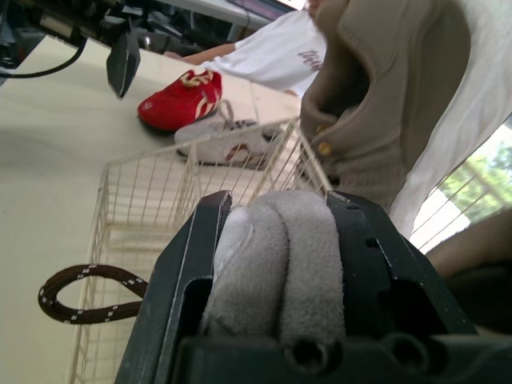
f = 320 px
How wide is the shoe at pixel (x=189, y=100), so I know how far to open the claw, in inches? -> 2.6 inches
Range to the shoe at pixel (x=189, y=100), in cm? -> 47.0 centimeters
